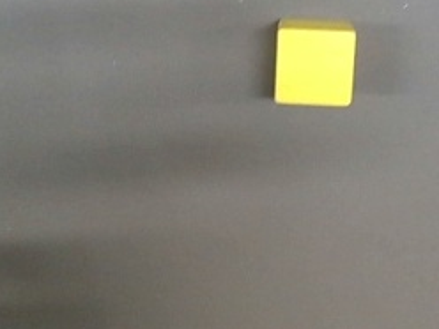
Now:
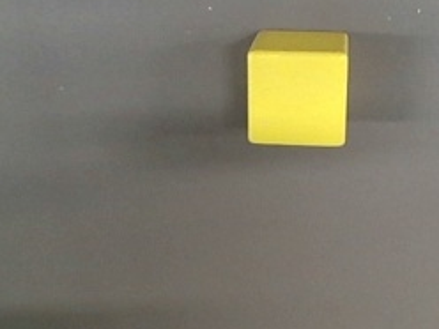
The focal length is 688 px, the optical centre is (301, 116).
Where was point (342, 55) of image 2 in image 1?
[352, 33]
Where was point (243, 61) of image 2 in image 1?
[269, 38]
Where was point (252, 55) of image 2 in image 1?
[279, 31]
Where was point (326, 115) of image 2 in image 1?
[336, 80]
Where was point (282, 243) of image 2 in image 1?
[290, 196]
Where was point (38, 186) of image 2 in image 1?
[86, 146]
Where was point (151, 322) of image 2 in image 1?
[175, 268]
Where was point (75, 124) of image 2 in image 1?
[123, 93]
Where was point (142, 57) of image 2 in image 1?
[183, 38]
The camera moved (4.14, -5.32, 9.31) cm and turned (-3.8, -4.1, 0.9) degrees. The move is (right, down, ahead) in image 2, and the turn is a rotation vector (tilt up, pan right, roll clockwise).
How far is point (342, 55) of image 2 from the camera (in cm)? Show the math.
In image 1: (352, 33)
Lens distortion: small
With the camera's turn undone = (352, 33) rotated by (3.8, 4.1, -0.9) degrees = (401, -16)
Parallax in y = -16 - 55 = -71 px
Pixels from centre = -16 - 116 = -132 px
Depth = (focal length * move down - pixels from centre * move ahead) / parallax = (688 * (-5.32) - (-132) * 9.31) / (-71) = (-3660.16 - (-1228.92)) / (-71) = -2431.24 / (-71) = 34.2 cm
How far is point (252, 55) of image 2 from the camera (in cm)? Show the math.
In image 1: (279, 31)
Lens distortion: small
With the camera's turn undone = (279, 31) rotated by (3.8, 4.1, -0.9) degrees = (327, -16)
Parallax in x = 327 - 252 = 75 px
Pixels from centre = 327 - 301 = 26 px
Depth = (focal length * move right - pixels from centre * move ahead) / parallax = (688 * 4.14 - 26 * 9.31) / 75 = (2848.32 - 242.06) / 75 = 2606.26 / 75 = 34.8 cm
